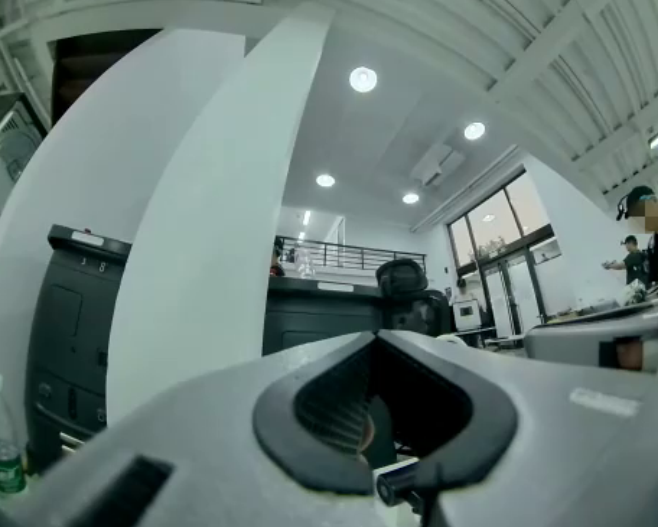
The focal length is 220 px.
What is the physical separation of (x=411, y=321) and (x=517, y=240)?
216.99 inches

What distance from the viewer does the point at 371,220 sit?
7.290 meters

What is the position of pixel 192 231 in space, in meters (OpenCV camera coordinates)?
(-0.218, -0.044, 0.325)

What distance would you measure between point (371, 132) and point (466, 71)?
12.876 feet

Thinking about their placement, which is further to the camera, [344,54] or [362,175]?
[362,175]

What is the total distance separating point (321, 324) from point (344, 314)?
99 mm

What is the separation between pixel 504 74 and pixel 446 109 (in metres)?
3.423

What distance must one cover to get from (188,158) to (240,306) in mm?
291

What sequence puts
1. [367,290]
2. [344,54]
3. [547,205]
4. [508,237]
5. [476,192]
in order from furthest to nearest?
1. [476,192]
2. [508,237]
3. [547,205]
4. [344,54]
5. [367,290]

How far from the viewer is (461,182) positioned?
17.865 ft

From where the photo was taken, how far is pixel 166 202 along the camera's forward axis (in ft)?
1.063

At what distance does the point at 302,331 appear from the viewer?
741mm

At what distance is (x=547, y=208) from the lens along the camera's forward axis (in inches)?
125.82

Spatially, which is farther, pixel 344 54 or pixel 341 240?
pixel 341 240

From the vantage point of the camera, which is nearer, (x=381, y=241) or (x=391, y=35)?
(x=391, y=35)

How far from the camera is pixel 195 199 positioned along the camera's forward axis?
1.114 ft

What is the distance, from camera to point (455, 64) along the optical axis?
3.438 feet

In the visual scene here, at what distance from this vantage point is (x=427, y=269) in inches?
274.84

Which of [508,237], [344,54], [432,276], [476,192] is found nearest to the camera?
[344,54]

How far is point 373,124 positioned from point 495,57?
3925 mm

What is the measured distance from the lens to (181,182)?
0.340m

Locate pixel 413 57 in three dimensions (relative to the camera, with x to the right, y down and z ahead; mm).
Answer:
(501, -1323, 946)

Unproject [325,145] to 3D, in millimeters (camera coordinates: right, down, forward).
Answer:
(-168, -3032, 5106)
